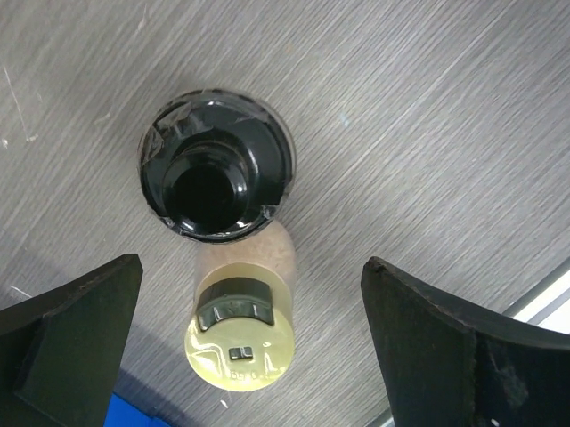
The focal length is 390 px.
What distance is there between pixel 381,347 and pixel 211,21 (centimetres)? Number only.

19.6

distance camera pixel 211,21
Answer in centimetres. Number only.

22.2

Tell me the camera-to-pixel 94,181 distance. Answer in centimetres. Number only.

24.1

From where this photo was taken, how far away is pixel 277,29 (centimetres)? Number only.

22.6

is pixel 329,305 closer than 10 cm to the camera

No.

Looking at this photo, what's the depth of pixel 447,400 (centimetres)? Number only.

8.6

